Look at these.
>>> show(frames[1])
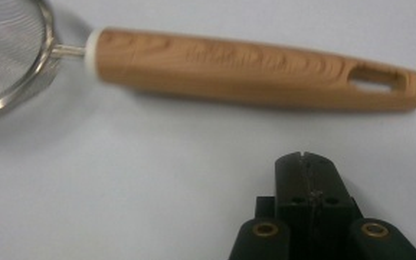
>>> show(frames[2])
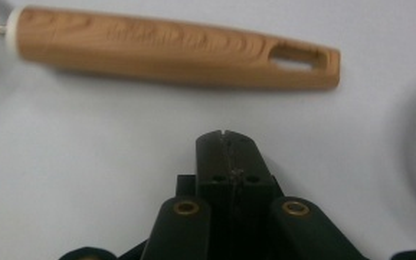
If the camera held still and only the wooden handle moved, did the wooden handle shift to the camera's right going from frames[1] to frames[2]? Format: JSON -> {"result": "no"}
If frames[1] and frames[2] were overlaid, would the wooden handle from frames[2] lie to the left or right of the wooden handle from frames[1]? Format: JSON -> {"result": "left"}
